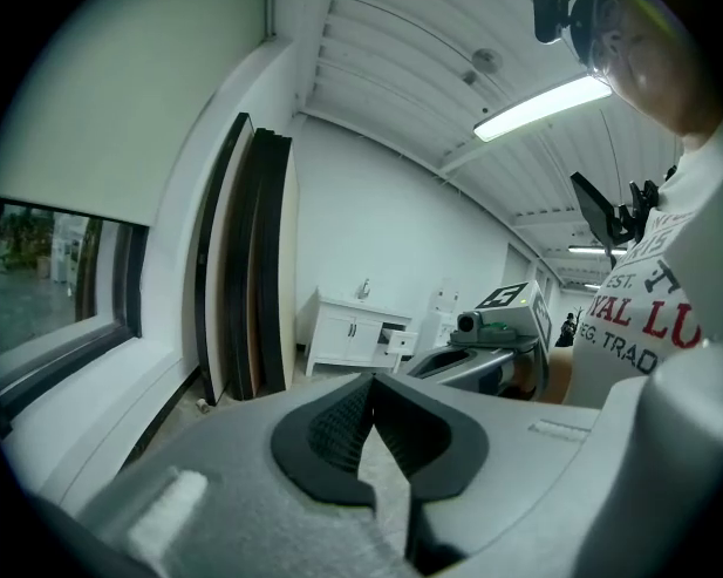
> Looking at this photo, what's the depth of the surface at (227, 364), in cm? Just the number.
96
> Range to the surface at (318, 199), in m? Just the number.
1.77
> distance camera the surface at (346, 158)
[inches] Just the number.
70
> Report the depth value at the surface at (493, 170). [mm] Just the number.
1703
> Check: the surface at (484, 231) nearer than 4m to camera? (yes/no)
Yes.
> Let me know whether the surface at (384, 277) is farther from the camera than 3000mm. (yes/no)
No.
